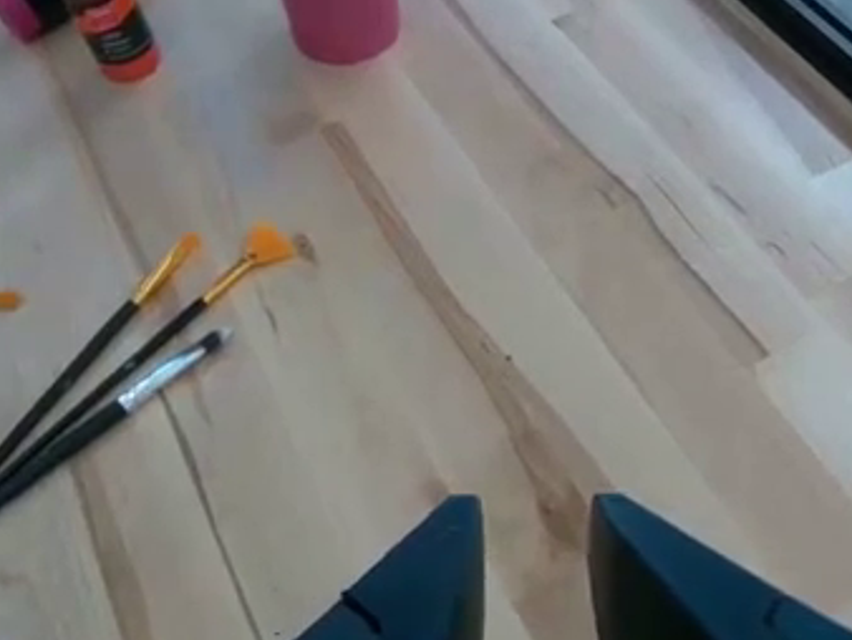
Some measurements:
From the point of view of a person staring straight into this camera, is the paintbrush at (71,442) toward their right or left?
right

If the pink cup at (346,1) were moved halfway toward the paintbrush, would it then be left of the paintbrush in the camera's view?
no

Which of the pink cup or the paintbrush sits with a smaller gap to the image's upper border?
the pink cup

Should the gripper head left in the camera's view if it wants to get sideways closer to the pink cup?
yes

